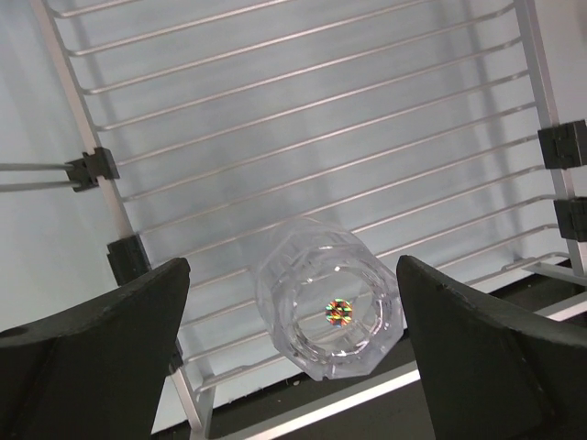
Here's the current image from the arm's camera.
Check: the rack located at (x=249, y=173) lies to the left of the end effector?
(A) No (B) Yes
(B)

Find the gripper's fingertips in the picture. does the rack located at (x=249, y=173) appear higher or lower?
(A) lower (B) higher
(B)

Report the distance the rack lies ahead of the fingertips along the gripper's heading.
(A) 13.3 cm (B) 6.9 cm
(A)

